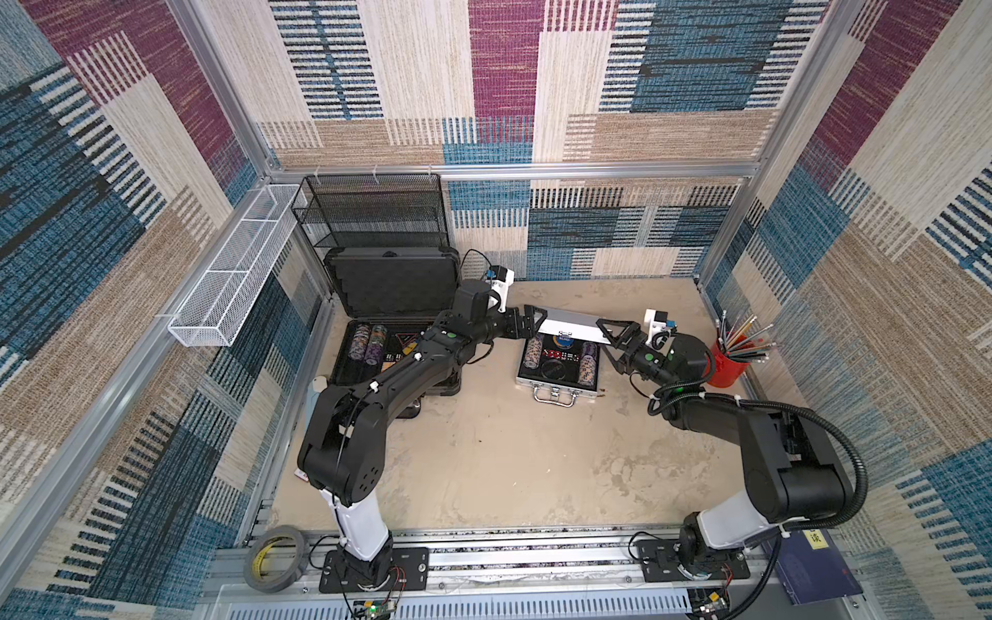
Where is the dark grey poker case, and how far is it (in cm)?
(383, 297), 102.3 cm
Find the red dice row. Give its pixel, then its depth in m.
(547, 352), 1.041 m
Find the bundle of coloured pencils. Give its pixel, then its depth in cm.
(740, 343), 95.9 cm
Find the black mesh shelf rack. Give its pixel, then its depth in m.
(351, 210), 1.055 m
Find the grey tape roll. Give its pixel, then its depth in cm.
(295, 534), 77.1 cm
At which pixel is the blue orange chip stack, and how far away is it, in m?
(356, 351), 1.022 m
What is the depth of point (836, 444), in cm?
78.6
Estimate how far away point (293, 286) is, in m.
1.086
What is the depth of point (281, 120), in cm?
86.8
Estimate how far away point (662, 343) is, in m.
0.825
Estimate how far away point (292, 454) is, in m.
0.910
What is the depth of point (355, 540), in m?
0.592
